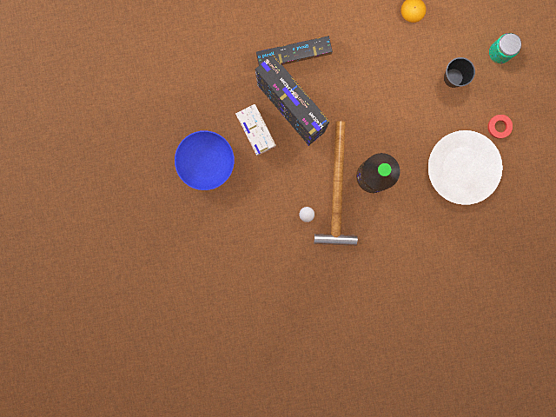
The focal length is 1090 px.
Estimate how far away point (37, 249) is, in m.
2.826
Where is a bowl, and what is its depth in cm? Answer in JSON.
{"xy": [204, 160], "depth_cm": 282.6}
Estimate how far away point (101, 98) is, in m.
2.834
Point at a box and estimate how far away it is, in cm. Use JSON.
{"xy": [298, 51], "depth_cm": 279.6}
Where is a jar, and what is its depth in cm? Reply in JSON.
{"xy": [505, 48], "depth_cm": 270.5}
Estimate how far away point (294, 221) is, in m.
2.827
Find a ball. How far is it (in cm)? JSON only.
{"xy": [307, 214], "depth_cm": 278.7}
